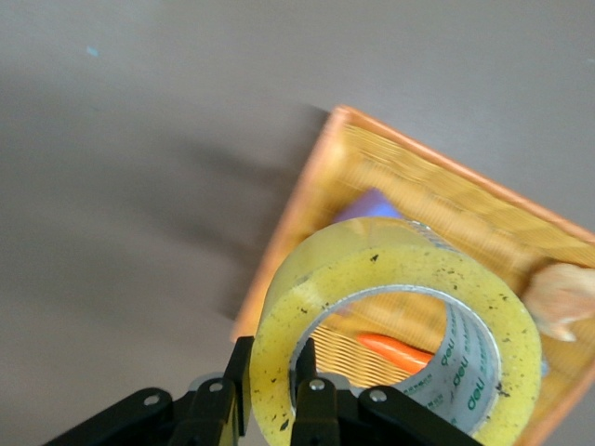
the tape at (x=372, y=265) depth ... 12.5 cm
the point at (x=453, y=146) observed depth ... 41.2 cm
the point at (x=26, y=232) depth from viewpoint ... 45.4 cm
nearer to lens (the point at (x=293, y=317) / the point at (x=118, y=103)) ... The point at (x=293, y=317)
the point at (x=262, y=111) camera distance ... 40.9 cm
the point at (x=564, y=46) distance from lens ... 38.4 cm
depth reading for the point at (x=231, y=49) ... 39.6 cm
